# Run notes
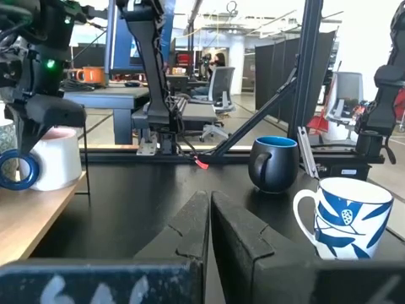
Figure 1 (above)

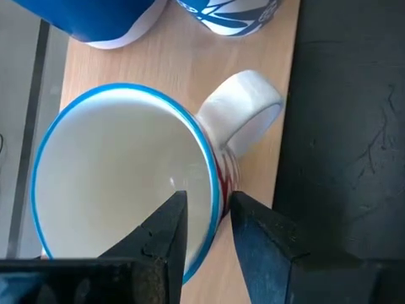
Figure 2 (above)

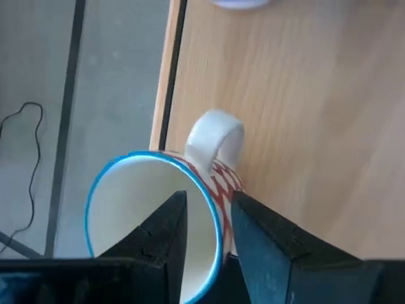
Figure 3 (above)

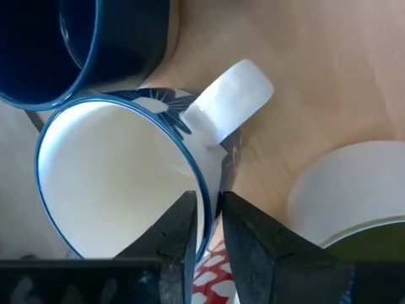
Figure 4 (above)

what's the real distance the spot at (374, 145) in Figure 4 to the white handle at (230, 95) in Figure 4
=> about 4.1 in
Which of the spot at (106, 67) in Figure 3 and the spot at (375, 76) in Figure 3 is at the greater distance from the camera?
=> the spot at (106, 67) in Figure 3
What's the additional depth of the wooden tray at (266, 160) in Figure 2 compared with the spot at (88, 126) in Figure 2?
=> about 2.5 in
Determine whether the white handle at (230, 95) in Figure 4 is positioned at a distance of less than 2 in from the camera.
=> no
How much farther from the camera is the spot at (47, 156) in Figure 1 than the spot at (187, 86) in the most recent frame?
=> 8.9 in
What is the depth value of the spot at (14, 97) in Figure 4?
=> about 5.5 in
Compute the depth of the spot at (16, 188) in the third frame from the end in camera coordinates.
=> about 54.6 in
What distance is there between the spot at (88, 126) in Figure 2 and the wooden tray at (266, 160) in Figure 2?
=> about 4.6 in
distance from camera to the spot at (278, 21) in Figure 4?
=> about 6.6 in
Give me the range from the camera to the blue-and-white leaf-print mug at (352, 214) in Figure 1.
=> about 12.9 in
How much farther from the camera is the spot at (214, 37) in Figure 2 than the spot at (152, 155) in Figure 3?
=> 3.3 in
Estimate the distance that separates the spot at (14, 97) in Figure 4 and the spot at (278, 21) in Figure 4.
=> about 6.2 in
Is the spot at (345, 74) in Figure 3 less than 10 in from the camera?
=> yes
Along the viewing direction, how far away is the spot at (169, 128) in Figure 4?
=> about 3.6 in
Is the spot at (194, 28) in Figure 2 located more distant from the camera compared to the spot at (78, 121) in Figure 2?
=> yes
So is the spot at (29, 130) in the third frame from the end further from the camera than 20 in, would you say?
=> yes
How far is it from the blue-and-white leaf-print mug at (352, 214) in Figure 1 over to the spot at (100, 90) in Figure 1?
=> about 45.7 in
